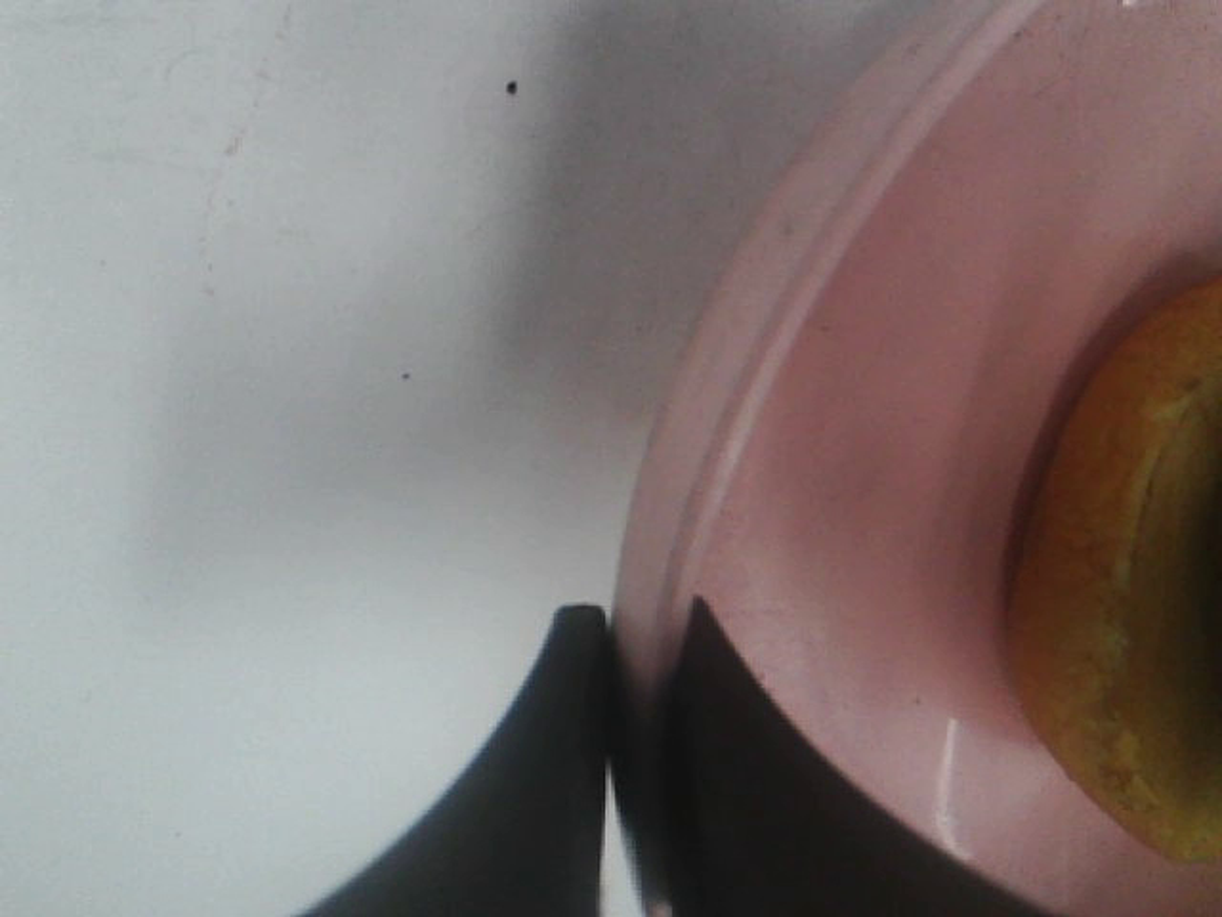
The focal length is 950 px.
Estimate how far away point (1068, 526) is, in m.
0.137
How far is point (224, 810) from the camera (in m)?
0.168
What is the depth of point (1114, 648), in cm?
13.1
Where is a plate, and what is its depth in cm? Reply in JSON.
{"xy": [841, 423], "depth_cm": 12.9}
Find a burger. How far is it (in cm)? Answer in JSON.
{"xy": [1127, 575], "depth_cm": 13.0}
